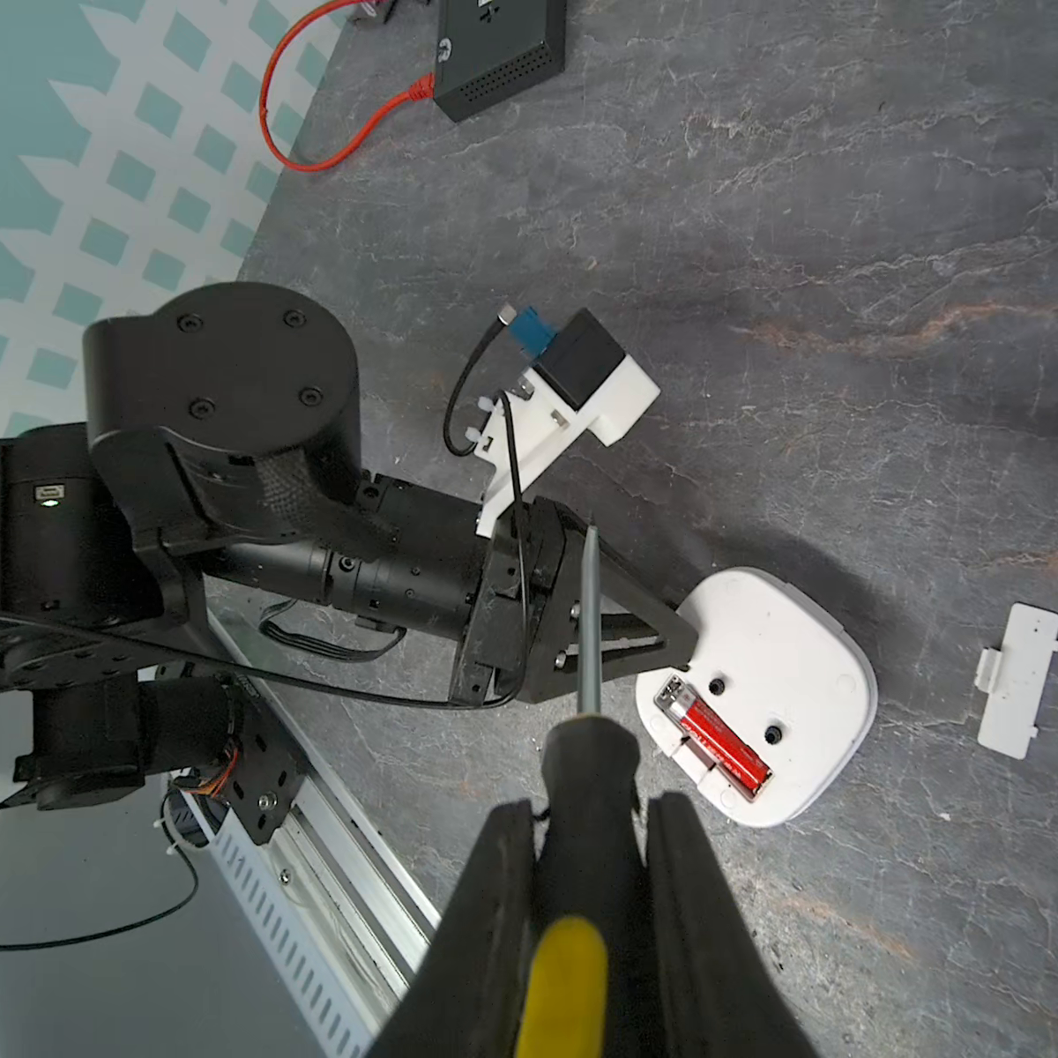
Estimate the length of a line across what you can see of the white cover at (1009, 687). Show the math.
Real size ≈ 5.9 cm
Endpoints: (993, 750), (1032, 606)
Size in pixels = √((1032 - 993)² + (750 - 606)²) = 149 px
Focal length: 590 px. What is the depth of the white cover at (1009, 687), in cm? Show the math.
Distance = focal length · real size / size in pixels = 590 · 5.9 / 149 = 23.4 cm
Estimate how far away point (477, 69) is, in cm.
42.7
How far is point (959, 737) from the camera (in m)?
0.257
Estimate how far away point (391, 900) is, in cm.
38.1
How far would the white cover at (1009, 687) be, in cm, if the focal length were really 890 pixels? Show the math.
Distance = focal length · real size / size in pixels = 890 · 5.9 / 149 = 35.2 cm
